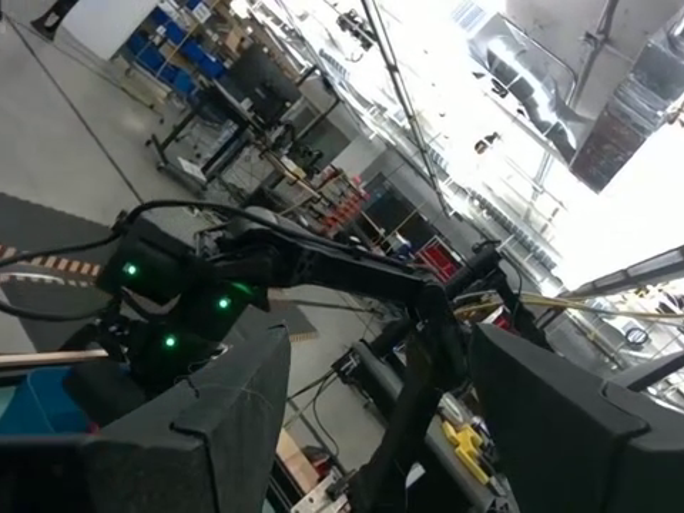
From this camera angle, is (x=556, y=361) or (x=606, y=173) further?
(x=606, y=173)

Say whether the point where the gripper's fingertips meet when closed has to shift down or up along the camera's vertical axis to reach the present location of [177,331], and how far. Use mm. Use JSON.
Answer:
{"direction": "down", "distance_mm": 49}

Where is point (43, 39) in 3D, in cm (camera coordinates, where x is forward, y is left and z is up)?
(445.5, 291.1, 211.8)

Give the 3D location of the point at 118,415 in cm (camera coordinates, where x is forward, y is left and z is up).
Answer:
(36.3, 17.8, -12.7)

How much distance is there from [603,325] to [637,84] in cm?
293.9

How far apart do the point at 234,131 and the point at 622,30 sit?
3.310 m

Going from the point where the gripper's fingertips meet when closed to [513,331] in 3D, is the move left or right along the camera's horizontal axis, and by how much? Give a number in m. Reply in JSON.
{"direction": "right", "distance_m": 0.442}

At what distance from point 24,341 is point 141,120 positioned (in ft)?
12.463

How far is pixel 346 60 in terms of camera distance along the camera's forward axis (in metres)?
5.218

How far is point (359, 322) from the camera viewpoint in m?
5.108

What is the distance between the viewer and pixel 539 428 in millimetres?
77

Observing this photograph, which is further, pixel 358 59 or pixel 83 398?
pixel 358 59

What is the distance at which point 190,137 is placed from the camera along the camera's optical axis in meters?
4.818

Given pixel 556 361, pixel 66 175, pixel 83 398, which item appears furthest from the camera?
pixel 66 175

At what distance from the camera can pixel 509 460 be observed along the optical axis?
0.285 ft

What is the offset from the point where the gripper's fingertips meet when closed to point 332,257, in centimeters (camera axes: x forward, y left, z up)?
(32.5, 1.9, 1.9)

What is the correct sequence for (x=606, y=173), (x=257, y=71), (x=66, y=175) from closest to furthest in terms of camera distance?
(x=66, y=175) → (x=606, y=173) → (x=257, y=71)

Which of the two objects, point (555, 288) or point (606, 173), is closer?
point (606, 173)

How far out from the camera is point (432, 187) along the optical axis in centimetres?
533.3

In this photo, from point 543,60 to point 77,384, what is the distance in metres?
4.084

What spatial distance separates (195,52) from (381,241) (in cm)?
296.7

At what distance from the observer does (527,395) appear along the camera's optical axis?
8.0cm

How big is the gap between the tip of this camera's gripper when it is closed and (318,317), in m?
4.297

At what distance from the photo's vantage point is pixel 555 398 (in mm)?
72

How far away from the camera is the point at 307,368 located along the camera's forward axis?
11.022 feet

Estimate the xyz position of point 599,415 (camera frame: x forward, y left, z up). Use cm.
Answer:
(6.3, -3.6, -2.2)

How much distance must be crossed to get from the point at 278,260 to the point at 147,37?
227.82 inches
